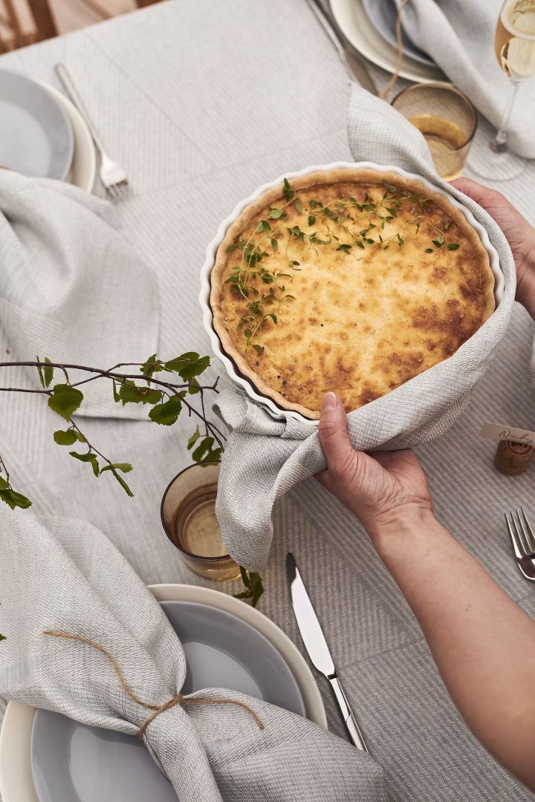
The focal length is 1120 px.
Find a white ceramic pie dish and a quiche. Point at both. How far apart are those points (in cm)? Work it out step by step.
White ceramic pie dish: at (256, 194), depth ≈ 113.1 cm
Quiche: at (347, 286), depth ≈ 111.4 cm
Gap in the image plane ≈ 13.0 cm
Depth gap = 113.1 - 111.4 = 1.7 cm
Total distance = sqrt(gap in the image plane^2 + depth gap^2) = sqrt(13.0^2 + 1.7^2) = 13.1 cm
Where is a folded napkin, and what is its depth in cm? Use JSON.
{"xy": [375, 422], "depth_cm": 99.3}
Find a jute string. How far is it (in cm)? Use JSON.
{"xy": [147, 704], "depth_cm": 97.7}
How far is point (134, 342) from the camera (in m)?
1.211
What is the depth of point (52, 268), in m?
1.165
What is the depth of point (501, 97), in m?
1.273
